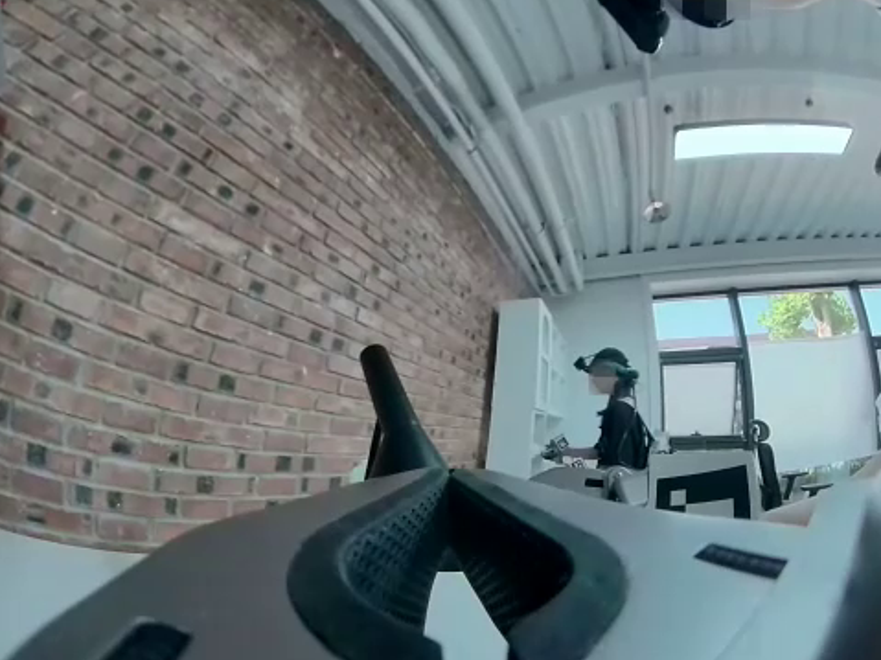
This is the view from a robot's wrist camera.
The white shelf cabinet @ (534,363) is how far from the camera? 1.497 meters
